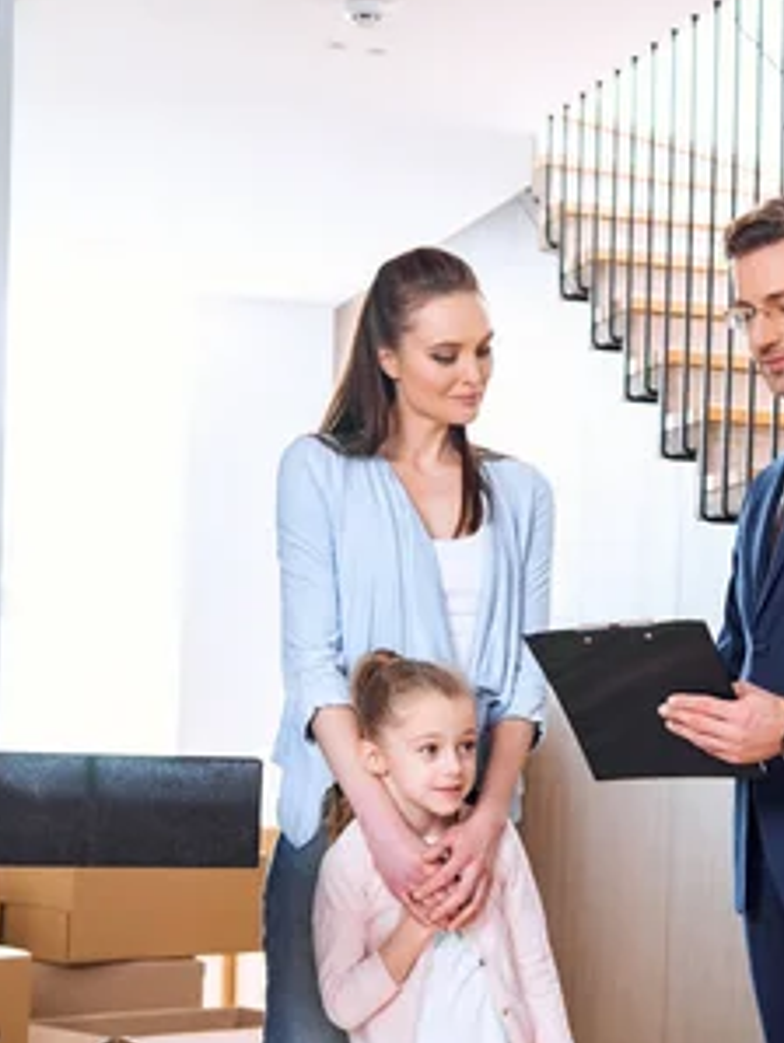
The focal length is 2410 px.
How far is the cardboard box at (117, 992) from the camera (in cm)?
487.9
